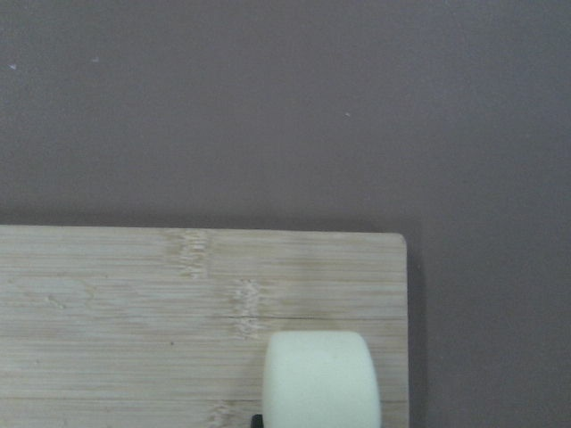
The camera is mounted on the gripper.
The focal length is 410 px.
Guess how far the spot at x=291, y=70 is from the lens. (Unit: cm) Write numbers in words. Answer: nineteen centimetres
What's the camera depth reading for the spot at x=57, y=251 in cm? Write numbers in words. Answer: sixteen centimetres
Can you see whether the spot at x=265, y=218 or the spot at x=274, y=391 is farther from the camera? Answer: the spot at x=265, y=218
Work out how far the spot at x=472, y=54 is from the camera's viewpoint. (Unit: cm) Write numbers in words. Answer: nineteen centimetres
What distance separates the spot at x=291, y=70 from the spot at x=274, y=391 in cm? Write numbers in words. Answer: thirteen centimetres
The spot at x=95, y=101 — depth in cm? Write numbers in words. Answer: eighteen centimetres
Calculate the distance from the spot at x=57, y=251 to the spot at x=472, y=54. (Unit: cm) Write numbers in words. Answer: twenty centimetres
Depth estimate for the spot at x=376, y=52, please. (Unit: cm) Write numbers in words. Answer: nineteen centimetres
